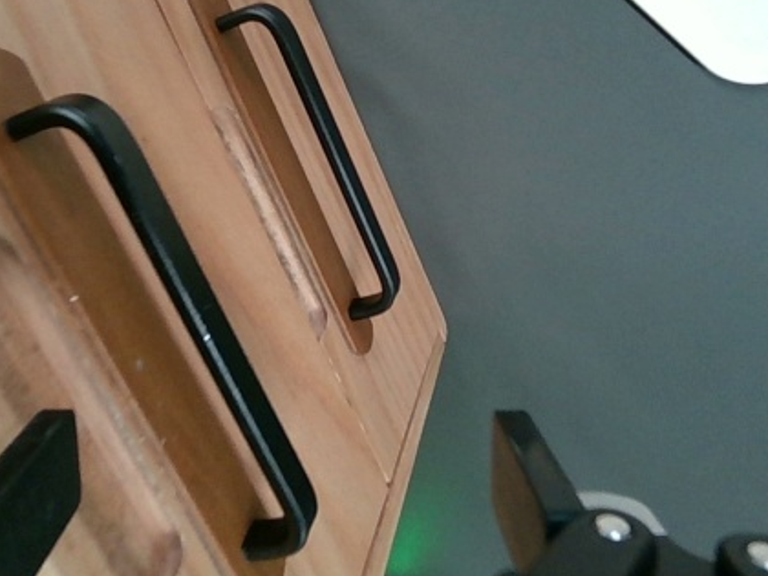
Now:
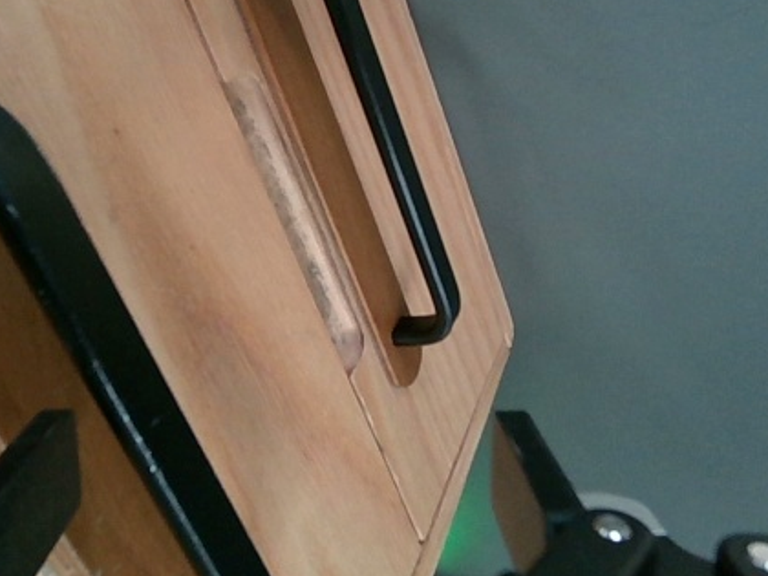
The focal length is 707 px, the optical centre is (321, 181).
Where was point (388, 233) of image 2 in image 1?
[337, 232]
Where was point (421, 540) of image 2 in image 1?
[387, 482]
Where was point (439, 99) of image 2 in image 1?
[367, 134]
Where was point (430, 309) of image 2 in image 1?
[376, 288]
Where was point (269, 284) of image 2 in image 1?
[254, 261]
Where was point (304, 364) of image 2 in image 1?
[284, 325]
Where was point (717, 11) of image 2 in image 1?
[567, 47]
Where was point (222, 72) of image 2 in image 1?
[207, 103]
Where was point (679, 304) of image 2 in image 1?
[574, 283]
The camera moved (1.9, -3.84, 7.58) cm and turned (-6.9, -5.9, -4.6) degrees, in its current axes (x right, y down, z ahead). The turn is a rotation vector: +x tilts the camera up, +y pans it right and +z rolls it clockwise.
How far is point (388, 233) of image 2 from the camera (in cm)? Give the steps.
In image 1: (337, 232)
Lens distortion: small
With the camera's turn undone = (337, 232) rotated by (6.9, 5.9, 4.6) degrees = (409, 151)
Disparity in y = 151 - 233 = -82 px
Pixels from centre = 151 - 181 = -30 px
Depth = (focal length × move down - pixels from centre × move ahead) / disparity = (707 × (-3.84) - (-30) × 7.58) / (-82) = (-2714.88 - (-227.4)) / (-82) = -2487.48 / (-82) = 30.3 cm
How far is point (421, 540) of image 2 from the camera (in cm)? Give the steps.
In image 1: (387, 482)
Lens distortion: small
With the camera's turn undone = (387, 482) rotated by (6.9, 5.9, 4.6) degrees = (436, 396)
Disparity in y = 396 - 540 = -144 px
Pixels from centre = 396 - 181 = 215 px
Depth = (focal length × move down - pixels from centre × move ahead) / disparity = (707 × (-3.84) - 215 × 7.58) / (-144) = (-2714.88 - 1629.7) / (-144) = -4344.58 / (-144) = 30.2 cm
